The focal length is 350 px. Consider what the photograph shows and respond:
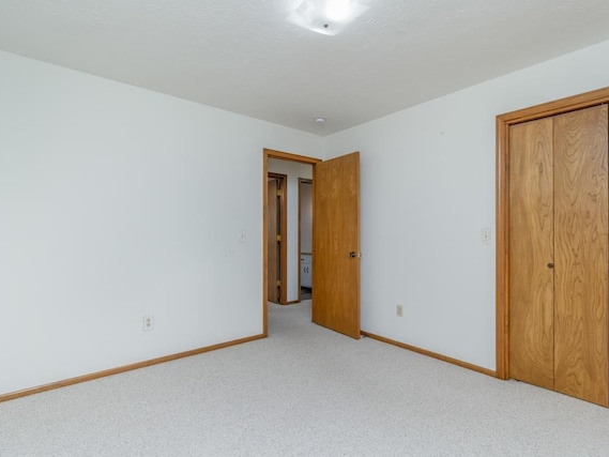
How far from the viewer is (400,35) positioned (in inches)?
81.3

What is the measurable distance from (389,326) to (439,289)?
2.37 ft

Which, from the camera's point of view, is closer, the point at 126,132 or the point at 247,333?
the point at 126,132

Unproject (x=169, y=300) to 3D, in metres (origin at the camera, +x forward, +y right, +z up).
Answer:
(3.09, -1.18, -0.63)

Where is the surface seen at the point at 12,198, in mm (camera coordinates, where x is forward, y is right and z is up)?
(2408, -1957, 201)

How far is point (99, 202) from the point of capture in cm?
274

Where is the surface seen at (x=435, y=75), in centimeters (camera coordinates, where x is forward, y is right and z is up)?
(259, 99, 116)

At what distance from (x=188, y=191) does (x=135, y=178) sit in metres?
0.45

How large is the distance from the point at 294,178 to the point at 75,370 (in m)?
3.67

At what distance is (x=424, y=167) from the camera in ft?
10.3

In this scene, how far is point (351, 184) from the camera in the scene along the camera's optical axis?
3633 millimetres

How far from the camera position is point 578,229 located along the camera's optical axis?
7.30ft

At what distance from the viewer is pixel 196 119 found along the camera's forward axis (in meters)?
3.26

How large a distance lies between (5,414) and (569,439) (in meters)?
3.26

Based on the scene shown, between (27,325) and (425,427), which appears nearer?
(425,427)

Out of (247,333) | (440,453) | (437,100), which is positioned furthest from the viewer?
(247,333)

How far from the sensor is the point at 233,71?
2.57m

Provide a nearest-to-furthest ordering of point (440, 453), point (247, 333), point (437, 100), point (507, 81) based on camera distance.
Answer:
point (440, 453) → point (507, 81) → point (437, 100) → point (247, 333)

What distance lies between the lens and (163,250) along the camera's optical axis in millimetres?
3055

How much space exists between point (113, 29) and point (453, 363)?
3.39m

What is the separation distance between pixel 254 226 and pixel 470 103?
2293 mm

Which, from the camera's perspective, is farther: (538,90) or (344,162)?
(344,162)

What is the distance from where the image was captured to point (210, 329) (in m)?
3.33
